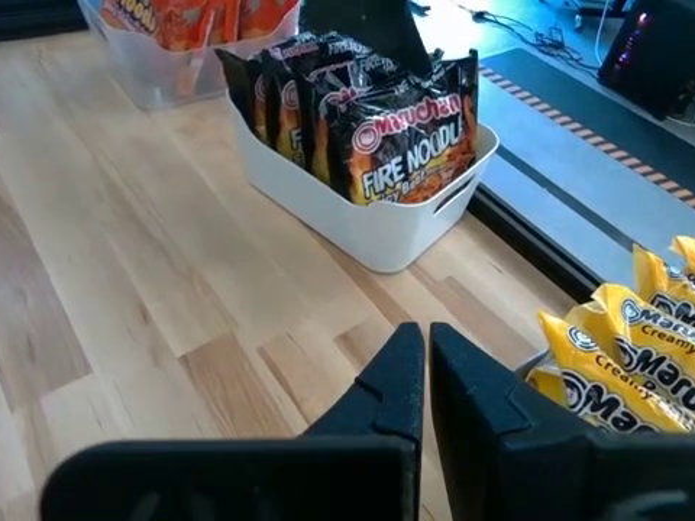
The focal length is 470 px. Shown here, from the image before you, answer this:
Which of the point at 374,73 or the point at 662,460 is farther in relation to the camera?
the point at 374,73

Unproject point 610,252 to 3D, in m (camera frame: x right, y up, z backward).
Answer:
(0.964, 0.029, -1.647)

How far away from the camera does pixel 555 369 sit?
232 mm

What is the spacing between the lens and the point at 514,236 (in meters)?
0.403

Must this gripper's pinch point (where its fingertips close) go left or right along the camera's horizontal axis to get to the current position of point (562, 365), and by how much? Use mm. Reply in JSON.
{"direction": "right", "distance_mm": 81}

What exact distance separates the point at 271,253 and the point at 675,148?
2.512m

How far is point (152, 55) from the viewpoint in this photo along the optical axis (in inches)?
17.87

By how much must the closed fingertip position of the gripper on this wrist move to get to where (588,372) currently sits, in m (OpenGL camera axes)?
(0.089, -0.032, -0.095)

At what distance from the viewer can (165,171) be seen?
1.413 ft

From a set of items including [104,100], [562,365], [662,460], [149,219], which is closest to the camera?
[662,460]

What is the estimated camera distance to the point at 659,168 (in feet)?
6.702

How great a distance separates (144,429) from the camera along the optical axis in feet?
0.916

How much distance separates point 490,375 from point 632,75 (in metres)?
2.971

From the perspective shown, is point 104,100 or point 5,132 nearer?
point 5,132

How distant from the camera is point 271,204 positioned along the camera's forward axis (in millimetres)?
414

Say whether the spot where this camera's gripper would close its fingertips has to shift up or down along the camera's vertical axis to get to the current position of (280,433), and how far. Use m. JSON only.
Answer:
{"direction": "down", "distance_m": 0.084}

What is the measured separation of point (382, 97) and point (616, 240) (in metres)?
1.672

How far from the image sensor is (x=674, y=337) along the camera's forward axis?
21.9cm

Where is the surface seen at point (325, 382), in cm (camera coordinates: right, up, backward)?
(-1.4, -7.9, -30.7)

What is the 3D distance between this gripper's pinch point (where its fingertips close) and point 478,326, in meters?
0.254

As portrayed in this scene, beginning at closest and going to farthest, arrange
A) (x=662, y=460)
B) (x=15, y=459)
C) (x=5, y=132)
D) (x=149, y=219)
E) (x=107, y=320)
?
(x=662, y=460)
(x=15, y=459)
(x=107, y=320)
(x=149, y=219)
(x=5, y=132)

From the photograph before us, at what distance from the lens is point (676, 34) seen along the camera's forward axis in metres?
2.188

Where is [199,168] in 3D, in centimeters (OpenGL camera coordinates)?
(-13.3, 8.3, -43.8)

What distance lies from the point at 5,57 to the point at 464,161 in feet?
1.649

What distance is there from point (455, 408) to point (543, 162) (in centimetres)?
213.2

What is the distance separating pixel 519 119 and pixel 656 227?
2.668 ft

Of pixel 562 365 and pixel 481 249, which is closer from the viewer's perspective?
pixel 562 365
